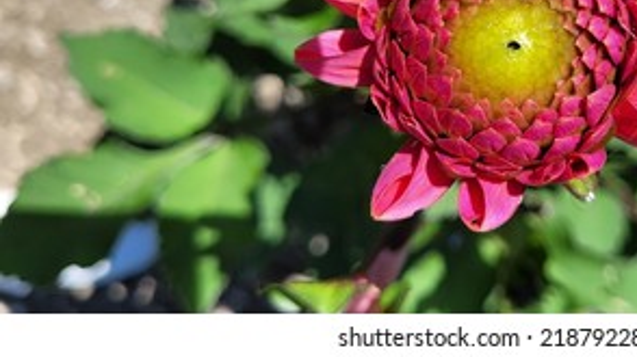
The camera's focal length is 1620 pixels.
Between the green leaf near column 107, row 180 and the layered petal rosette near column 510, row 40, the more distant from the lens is the green leaf.
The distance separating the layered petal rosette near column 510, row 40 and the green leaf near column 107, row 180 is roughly 19 cm.
